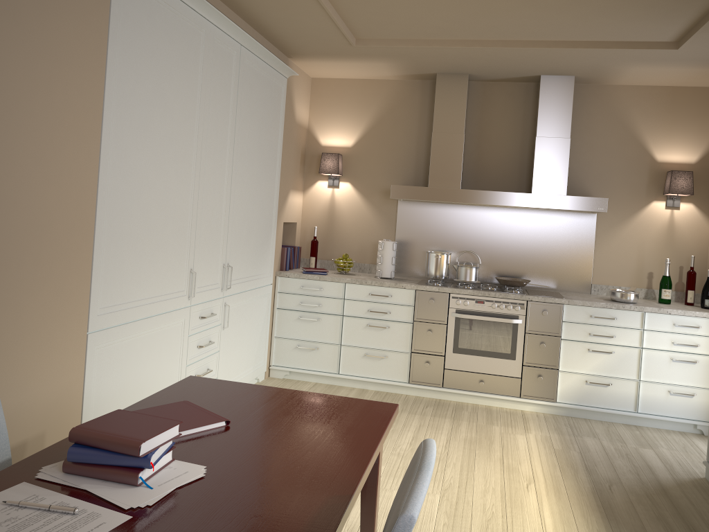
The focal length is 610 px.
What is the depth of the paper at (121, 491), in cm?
136.0
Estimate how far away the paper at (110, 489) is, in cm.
136.0
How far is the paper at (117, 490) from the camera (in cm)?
136.0
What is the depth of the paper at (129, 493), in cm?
136.0
